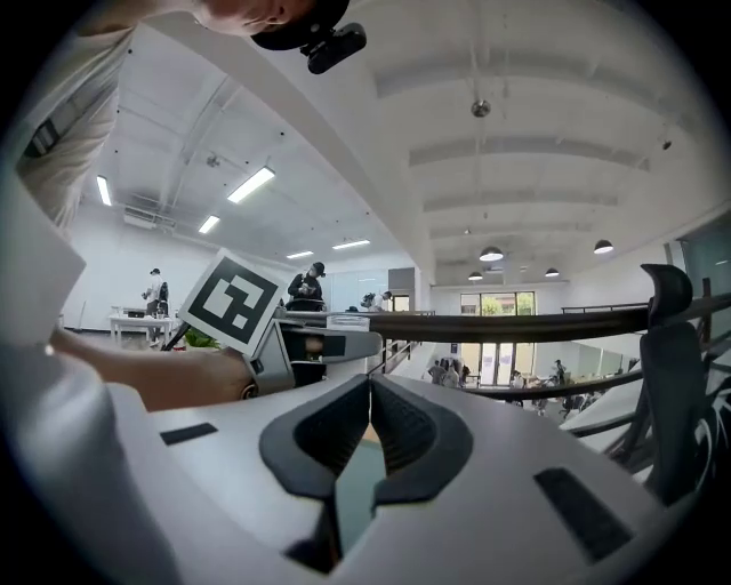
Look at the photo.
Q: Estimate the distance from the camera to the surface at <521, 365>. Give it in meters.
A: The surface at <521, 365> has a depth from the camera of 6.72m.
Q: Camera-to-surface at <262, 147> range (meters)?
A: In this image, the depth of the surface at <262, 147> is roughly 2.26m.
Q: What is the Euclidean distance between the surface at <438, 283> and the surface at <262, 147> (meters)?
A: The 3D distance between the surface at <438, 283> and the surface at <262, 147> comes to 8.15m.
